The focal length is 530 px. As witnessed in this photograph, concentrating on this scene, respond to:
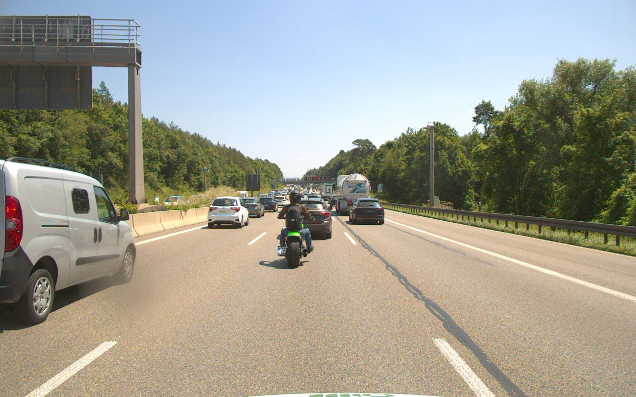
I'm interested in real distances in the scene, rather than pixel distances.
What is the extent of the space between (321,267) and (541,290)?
461cm

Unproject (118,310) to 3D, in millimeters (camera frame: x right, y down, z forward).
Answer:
(-2744, 1480, 7175)

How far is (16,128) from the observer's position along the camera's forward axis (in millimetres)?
63158

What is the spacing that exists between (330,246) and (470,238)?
253 inches

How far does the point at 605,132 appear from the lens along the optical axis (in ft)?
120

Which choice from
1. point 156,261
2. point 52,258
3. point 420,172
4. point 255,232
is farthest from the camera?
point 420,172

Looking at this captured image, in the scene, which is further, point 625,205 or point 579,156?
point 579,156

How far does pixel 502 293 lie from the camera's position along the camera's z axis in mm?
8779

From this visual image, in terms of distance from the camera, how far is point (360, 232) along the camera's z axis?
2349cm

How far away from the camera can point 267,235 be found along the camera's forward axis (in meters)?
21.2

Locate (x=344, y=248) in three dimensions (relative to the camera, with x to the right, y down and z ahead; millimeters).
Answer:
(660, 1548, 16141)

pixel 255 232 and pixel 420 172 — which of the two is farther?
pixel 420 172

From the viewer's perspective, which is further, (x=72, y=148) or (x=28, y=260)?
(x=72, y=148)

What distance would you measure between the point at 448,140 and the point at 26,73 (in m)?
63.5

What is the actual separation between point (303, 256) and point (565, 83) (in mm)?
39506

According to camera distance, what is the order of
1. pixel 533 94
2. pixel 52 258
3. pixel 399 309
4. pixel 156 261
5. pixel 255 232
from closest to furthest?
pixel 52 258
pixel 399 309
pixel 156 261
pixel 255 232
pixel 533 94

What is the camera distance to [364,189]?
144 feet

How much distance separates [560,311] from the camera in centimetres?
728

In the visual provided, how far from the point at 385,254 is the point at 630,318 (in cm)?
786

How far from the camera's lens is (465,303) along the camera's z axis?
7.82 metres

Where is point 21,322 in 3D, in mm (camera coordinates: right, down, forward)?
(-3356, 1354, 5950)

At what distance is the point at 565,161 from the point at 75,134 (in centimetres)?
6330

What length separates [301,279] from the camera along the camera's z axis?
32.6 feet
